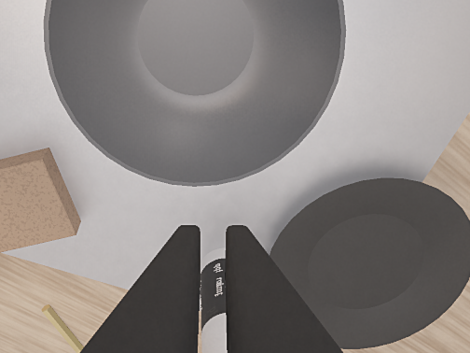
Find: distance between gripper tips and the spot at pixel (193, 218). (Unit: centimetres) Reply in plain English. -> Distance from the fingertips to the spot at pixel (193, 218): 30.8 cm.
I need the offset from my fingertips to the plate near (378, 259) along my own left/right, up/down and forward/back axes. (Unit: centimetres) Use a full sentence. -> From the current fingertip position, the plate near (378, 259) is reached by moving 14.4 cm right, 19.2 cm down and 27.1 cm forward.
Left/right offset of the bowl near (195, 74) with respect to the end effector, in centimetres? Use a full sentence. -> Measured left/right from the fingertips, the bowl near (195, 74) sits 1.3 cm left.
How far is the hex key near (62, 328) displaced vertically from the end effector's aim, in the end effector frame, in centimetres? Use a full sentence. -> In the wrist camera image, the vertical offset of the hex key near (62, 328) from the gripper's pointing line is 26.1 cm down.
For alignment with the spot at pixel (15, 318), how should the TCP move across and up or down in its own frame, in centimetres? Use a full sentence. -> In the plane normal to the approach direction, the tool must move to align with the spot at pixel (15, 318) by 18.4 cm left and 25.5 cm down.
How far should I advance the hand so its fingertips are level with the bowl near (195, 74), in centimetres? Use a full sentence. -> The gripper's remaining advance to be level with the bowl near (195, 74) is 26.4 cm.
